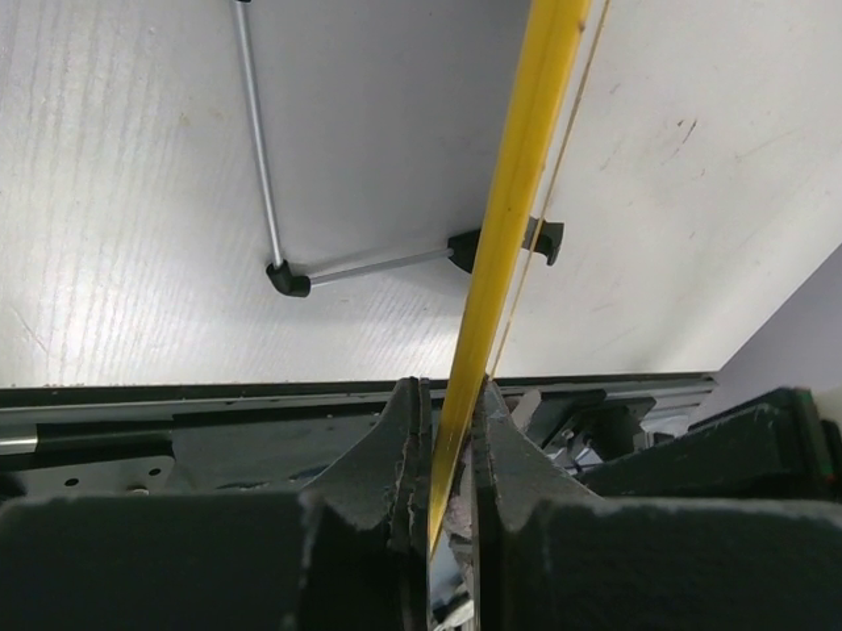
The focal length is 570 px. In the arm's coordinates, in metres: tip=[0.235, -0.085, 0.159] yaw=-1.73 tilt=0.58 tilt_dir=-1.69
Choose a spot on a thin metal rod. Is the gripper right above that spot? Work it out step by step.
Thin metal rod: at (262, 170)
Spot straight below the gripper: (268, 144)
Gap right in the picture ≈ -0.005 m
Gap up in the picture ≈ -0.010 m
Picture right, in the arm's axes = (cos(yaw), sin(yaw)) = (cos(-1.73), sin(-1.73)) = (-0.159, -0.987)
Picture up, in the arm's axes = (-sin(yaw), cos(yaw)) = (0.987, -0.159)
Move = gap right × picture right + gap up × picture up = -0.005 × (-0.159, -0.987) + (-0.010) × (0.987, -0.159) = (-0.009, 0.007) m
Target = tip + move = (0.235, -0.085) + (-0.009, 0.007) = (0.226, -0.078) m
Distance to move = √((-0.009)² + 0.007²) = 0.011 m
Lined up (within 0.02 m)? 0.011 < 0.02, so yes
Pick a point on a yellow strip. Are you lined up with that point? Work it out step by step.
Yellow strip: at (505, 220)
Spot straight below the gripper: (268, 144)
Gap right in the picture ≈ -0.003 m
Gap up in the picture ≈ 0.071 m, after correcting for the viewing angle (in raw pixels, the point is below the landing spot)
Picture right, in the arm's axes = (cos(yaw), sin(yaw)) = (cos(-1.73), sin(-1.73)) = (-0.159, -0.987)
Picture up, in the arm's axes = (-sin(yaw), cos(yaw)) = (0.987, -0.159)
Move = gap right × picture right + gap up × picture up = -0.003 × (-0.159, -0.987) + 0.071 × (0.987, -0.159) = (0.071, -0.008) m
Target = tip + move = (0.235, -0.085) + (0.071, -0.008) = (0.306, -0.093) m
Distance to move = √(0.071² + (-0.008)²) = 0.071 m
Lined up (within 0.02 m)? 0.071 ≥ 0.02, so no
